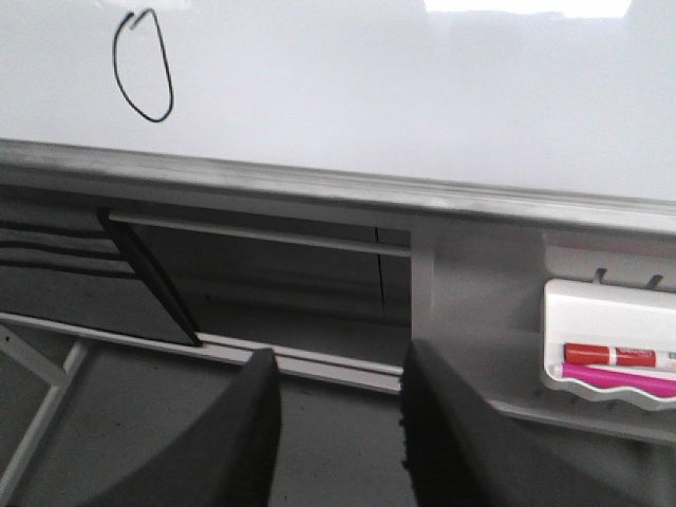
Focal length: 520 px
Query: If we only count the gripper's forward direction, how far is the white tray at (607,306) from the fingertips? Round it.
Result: 0.27 m
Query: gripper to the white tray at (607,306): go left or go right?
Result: right
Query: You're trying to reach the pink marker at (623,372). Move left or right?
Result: right
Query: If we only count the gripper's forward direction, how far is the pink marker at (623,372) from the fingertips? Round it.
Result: 0.23 m
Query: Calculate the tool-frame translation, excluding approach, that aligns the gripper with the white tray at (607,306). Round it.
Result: right by 0.22 m and down by 0.12 m
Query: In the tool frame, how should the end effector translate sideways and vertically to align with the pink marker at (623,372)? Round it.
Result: right by 0.22 m and down by 0.16 m
